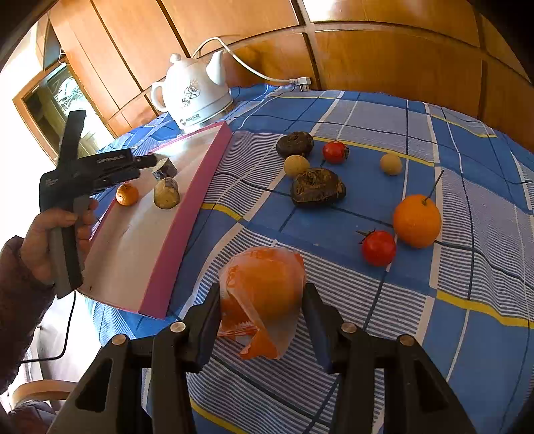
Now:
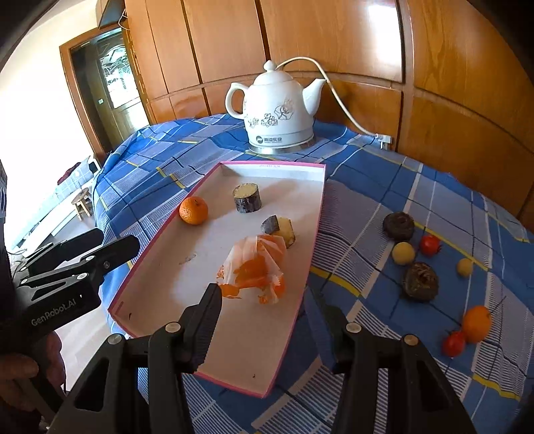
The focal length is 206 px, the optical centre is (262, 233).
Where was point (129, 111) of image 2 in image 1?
[95, 136]
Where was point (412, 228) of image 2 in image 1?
[305, 141]
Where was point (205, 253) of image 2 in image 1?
[135, 222]
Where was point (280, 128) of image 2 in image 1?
[194, 106]
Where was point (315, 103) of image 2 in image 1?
[219, 74]
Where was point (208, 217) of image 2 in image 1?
[139, 196]
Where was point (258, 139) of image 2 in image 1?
[181, 122]
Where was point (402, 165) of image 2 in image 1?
[318, 98]
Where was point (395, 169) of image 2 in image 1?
[310, 102]
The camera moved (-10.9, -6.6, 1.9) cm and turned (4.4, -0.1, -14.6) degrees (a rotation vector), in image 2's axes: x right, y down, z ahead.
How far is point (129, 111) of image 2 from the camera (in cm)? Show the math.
Same point in image 1: (95, 136)
Lens distortion: too large to triangulate
Depth by eye ~ 284.5 cm
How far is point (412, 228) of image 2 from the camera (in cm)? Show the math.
Same point in image 1: (305, 141)
Lens distortion: too large to triangulate
Depth by eye ~ 20.2 cm
